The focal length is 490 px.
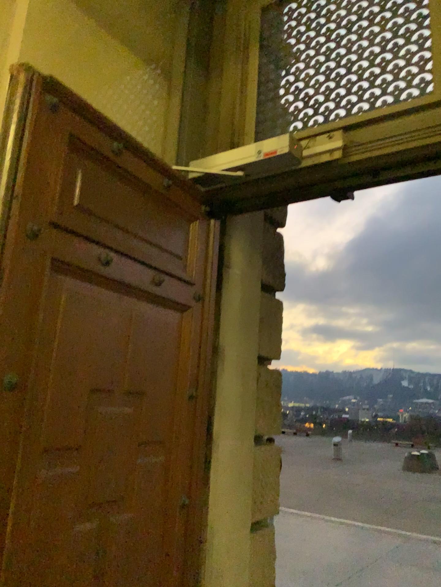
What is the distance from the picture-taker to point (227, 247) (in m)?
2.96

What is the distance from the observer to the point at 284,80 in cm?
295

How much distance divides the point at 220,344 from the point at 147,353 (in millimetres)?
650

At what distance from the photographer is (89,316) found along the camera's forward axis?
1944 millimetres

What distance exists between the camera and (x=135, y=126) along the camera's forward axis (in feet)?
9.88

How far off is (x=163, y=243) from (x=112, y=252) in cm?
38

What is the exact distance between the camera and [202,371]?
2.65m

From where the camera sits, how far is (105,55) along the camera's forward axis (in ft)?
9.28

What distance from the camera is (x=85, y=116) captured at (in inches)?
76.4

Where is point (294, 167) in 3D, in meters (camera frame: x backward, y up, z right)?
(-2.61, 0.64, 0.40)

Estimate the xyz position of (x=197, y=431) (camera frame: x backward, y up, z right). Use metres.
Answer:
(-2.57, -0.76, -0.12)

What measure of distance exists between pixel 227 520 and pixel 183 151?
221 centimetres

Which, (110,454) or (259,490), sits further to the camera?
(259,490)

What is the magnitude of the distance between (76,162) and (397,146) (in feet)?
4.76

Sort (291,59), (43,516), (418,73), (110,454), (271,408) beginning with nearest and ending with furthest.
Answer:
(43,516), (110,454), (418,73), (291,59), (271,408)

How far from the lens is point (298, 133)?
260cm

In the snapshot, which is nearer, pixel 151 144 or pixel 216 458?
pixel 216 458

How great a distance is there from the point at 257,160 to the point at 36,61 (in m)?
1.21

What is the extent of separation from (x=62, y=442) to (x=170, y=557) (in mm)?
951

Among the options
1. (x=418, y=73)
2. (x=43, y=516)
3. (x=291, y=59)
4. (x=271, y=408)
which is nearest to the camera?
(x=43, y=516)

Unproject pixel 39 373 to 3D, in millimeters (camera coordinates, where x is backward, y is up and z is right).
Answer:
(-1714, -304, -633)

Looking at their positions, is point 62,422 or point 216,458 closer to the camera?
point 62,422

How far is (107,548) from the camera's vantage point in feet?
6.44
